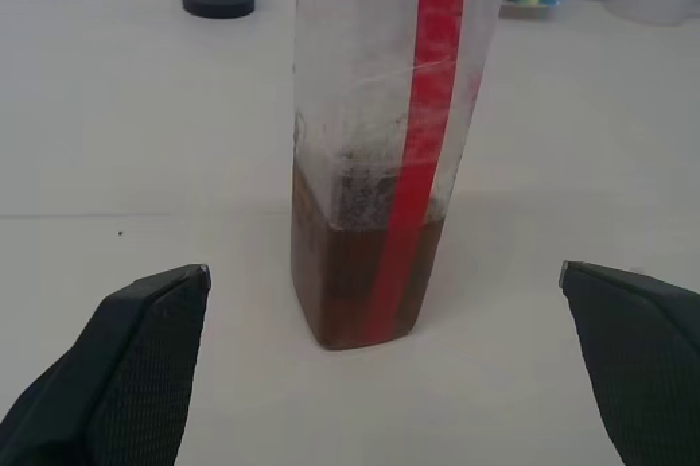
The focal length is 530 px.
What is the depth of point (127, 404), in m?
0.066
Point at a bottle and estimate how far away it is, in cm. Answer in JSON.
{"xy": [397, 2], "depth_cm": 12.1}
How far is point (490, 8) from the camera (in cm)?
13.1
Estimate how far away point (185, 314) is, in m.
0.088
